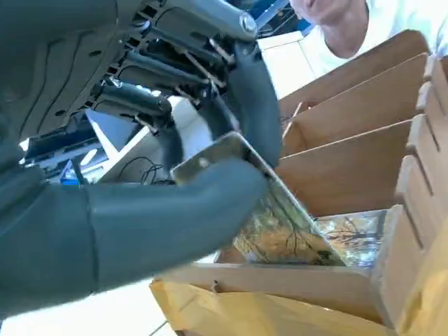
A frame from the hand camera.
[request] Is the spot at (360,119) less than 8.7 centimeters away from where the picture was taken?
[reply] No.
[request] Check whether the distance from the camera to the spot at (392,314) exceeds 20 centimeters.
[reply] No.
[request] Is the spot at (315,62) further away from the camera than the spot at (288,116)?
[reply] Yes.
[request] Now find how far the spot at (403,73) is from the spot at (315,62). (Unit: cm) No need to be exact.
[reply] 36 centimeters.
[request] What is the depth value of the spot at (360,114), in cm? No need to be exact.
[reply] 19 centimeters.
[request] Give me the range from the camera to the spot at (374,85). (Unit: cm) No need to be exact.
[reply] 18 centimeters.
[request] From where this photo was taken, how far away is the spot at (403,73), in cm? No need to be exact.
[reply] 17 centimeters.
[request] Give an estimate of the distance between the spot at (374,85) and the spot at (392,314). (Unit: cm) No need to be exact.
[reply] 14 centimeters.
